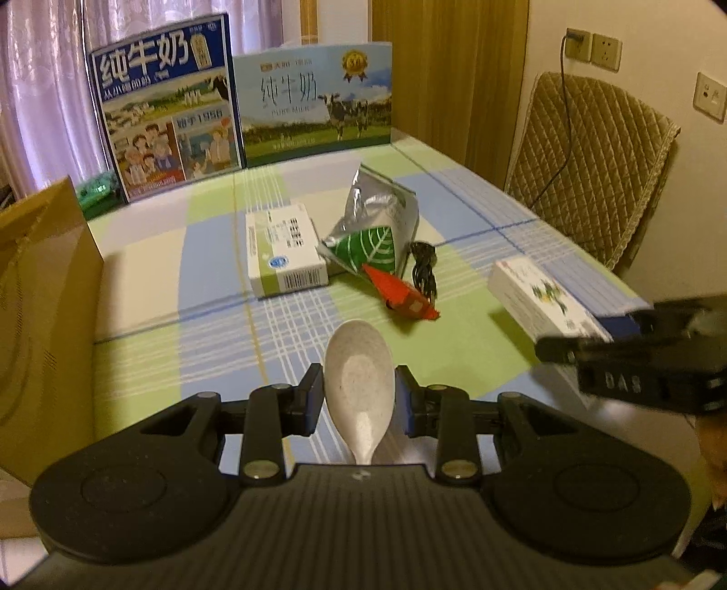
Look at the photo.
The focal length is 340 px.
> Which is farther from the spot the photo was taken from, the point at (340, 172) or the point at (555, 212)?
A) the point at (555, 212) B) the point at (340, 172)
A
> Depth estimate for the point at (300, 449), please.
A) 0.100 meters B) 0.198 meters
B
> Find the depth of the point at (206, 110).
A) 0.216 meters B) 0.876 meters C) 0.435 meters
C
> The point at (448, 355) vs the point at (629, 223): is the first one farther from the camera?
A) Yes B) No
B
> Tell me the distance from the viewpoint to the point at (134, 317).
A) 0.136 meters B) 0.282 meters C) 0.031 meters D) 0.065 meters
B
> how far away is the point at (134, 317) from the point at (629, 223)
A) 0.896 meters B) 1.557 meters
A
